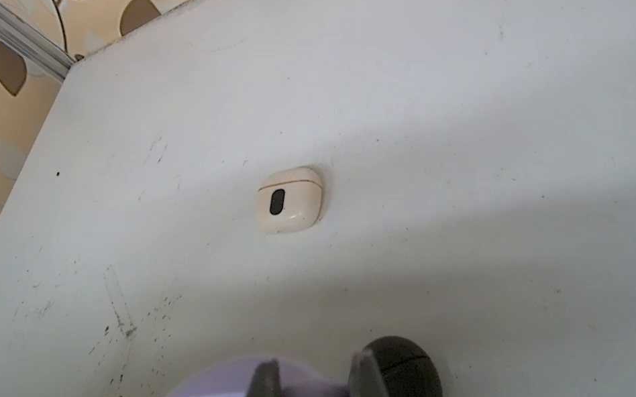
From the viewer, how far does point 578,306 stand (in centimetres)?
23.1

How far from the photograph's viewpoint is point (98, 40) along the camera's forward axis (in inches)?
29.70

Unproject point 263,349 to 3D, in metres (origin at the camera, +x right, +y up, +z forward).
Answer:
(-0.036, -0.091, 0.316)

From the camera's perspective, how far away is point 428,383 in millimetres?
237

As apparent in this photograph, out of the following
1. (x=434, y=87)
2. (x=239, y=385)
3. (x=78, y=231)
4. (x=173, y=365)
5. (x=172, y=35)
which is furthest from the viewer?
(x=172, y=35)

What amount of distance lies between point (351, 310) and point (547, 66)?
19.5 centimetres

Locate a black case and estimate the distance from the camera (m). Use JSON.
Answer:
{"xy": [408, 387], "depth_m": 0.238}

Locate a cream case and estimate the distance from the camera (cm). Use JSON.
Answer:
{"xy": [289, 200], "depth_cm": 32.6}

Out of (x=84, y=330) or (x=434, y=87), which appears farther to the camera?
(x=84, y=330)

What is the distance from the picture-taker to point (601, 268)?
23.2cm

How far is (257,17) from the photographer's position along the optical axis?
508 millimetres

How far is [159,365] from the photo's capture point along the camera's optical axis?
35.8cm

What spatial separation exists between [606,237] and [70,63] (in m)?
0.855

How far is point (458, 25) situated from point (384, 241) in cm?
17.1

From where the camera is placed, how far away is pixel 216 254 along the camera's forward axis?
37.5 centimetres

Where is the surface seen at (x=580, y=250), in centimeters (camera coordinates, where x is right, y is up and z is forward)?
(13.5, -2.3, 24.0)

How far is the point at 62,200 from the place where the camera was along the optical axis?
1.816ft

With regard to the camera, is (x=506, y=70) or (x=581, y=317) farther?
(x=506, y=70)

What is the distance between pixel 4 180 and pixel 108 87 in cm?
23.6
